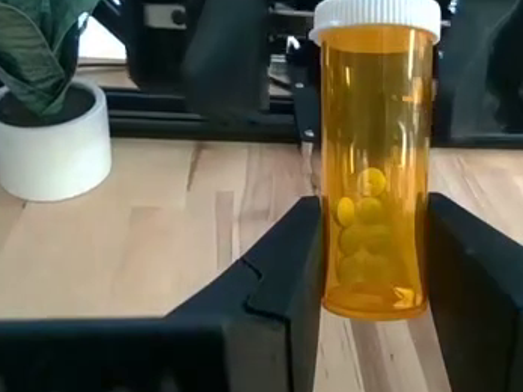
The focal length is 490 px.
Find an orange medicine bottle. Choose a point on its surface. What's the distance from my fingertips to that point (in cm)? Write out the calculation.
Where the fingertips would meet: pixel (375, 215), depth ≈ 10.9 cm
Orange medicine bottle: pixel (376, 24), depth ≈ 9.7 cm
Forward = object depth - fingertip depth = 9.7 - 10.9 = -1.2 cm
Right of the fingertips ≈ -0.1 cm
Down from the fingertips ≈ -4.0 cm
Total distance = sqrt(forward^2 + right^2 + down^2) = sqrt((-1.2)^2 + (-0.1)^2 + (-4.0)^2) = 4.2 cm
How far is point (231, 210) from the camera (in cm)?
44.8
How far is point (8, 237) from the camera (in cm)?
38.5
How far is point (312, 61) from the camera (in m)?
0.18
